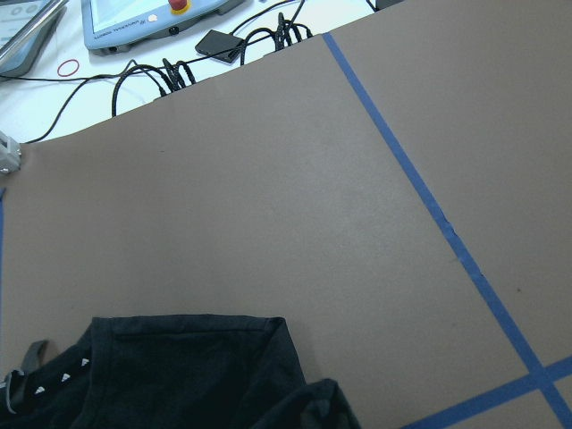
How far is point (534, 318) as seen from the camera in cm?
29.7

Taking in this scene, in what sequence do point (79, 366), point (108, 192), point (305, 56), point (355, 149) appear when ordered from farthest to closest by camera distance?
point (305, 56) > point (108, 192) > point (355, 149) > point (79, 366)

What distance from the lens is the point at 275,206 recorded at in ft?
1.252

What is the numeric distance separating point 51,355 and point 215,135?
0.833 ft

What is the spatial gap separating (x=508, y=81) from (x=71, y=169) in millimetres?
461

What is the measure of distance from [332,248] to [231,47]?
426 millimetres

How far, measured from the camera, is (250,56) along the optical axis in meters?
0.631

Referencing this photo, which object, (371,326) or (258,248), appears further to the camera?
(258,248)

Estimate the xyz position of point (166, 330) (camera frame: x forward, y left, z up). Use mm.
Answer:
(338, 99, -96)

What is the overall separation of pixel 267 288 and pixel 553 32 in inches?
15.36

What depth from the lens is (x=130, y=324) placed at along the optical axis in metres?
0.345

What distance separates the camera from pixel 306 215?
1.218 ft

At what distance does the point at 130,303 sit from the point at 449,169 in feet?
0.997

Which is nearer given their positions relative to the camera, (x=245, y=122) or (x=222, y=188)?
(x=222, y=188)

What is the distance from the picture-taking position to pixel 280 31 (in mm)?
533

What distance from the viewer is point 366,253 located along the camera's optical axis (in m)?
0.343

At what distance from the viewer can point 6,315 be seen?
37.6cm

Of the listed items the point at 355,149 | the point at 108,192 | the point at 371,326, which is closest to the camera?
the point at 371,326

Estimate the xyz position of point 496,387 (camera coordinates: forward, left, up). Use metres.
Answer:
(0.280, -0.142, -0.118)

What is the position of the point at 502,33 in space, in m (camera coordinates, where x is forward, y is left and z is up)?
(0.435, -0.227, 0.190)

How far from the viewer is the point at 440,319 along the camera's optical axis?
1.010ft

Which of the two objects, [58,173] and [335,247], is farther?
[58,173]

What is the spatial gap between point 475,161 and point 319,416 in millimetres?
254
